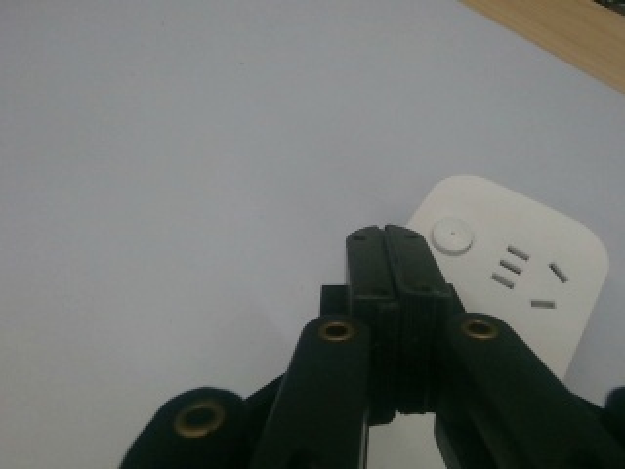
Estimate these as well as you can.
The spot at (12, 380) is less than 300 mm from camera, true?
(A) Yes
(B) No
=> A
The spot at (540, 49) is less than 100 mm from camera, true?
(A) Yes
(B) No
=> B
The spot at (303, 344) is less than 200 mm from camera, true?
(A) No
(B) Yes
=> B
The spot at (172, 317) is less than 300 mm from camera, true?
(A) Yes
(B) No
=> A
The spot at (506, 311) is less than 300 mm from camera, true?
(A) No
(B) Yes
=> B
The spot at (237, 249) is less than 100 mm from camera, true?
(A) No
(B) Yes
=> A
